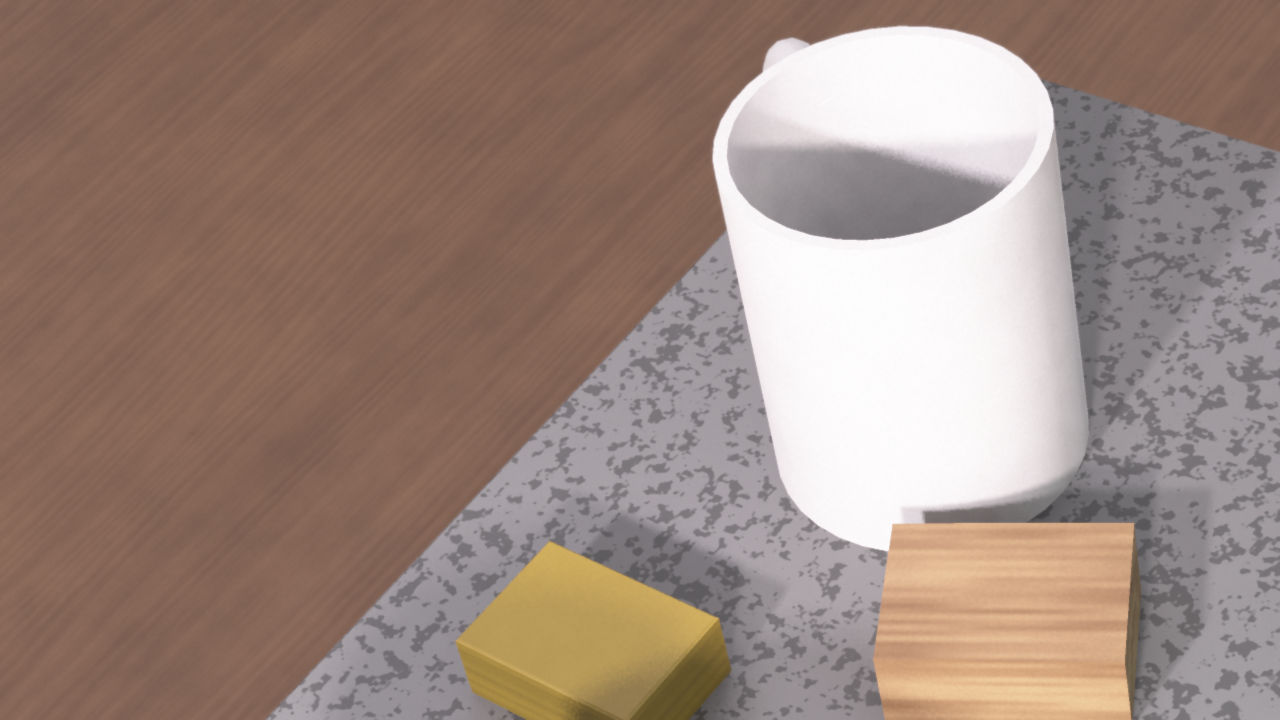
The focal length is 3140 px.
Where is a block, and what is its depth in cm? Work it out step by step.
Pixel: (1009, 622)
Edge pixels: (879, 621), (1138, 621)
Span in the image = 1138 - 879 = 259 px
Actual span ~ 5.4 cm
Distance = focal length * actual span / span in the image = 3140 * 5.4 / 259 = 65.5 cm
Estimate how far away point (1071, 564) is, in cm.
66.8
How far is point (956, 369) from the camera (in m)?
0.669
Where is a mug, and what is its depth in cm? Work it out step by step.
Pixel: (917, 322)
Edge pixels: (870, 29), (927, 522)
Span in the image = sqrt((927 - 870)**2 + (522 - 29)**2) = 496 px
Actual span ~ 11.0 cm
Distance = focal length * actual span / span in the image = 3140 * 11.0 / 496 = 69.6 cm
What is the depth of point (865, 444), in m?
0.686
